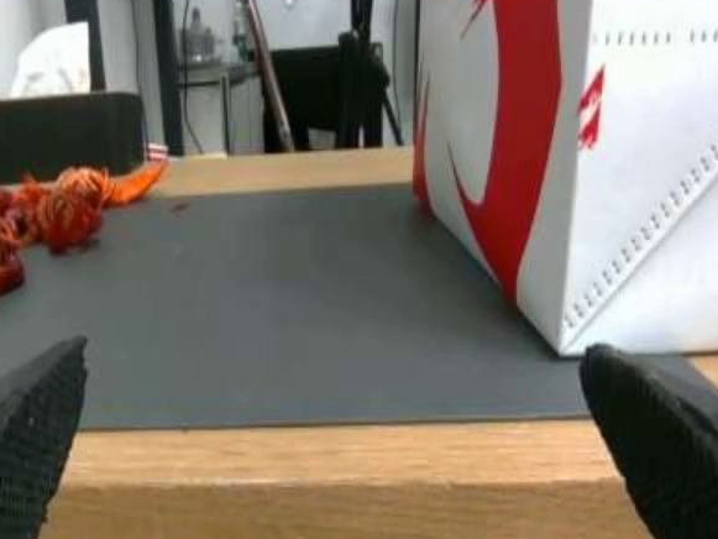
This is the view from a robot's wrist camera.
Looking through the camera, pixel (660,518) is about 10.4 cm away.
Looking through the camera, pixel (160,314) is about 30.9 cm away.
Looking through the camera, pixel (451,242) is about 40.3 cm away.
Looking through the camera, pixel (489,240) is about 32.5 cm away.
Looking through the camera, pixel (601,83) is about 23.5 cm away.
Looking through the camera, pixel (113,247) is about 43.3 cm away.
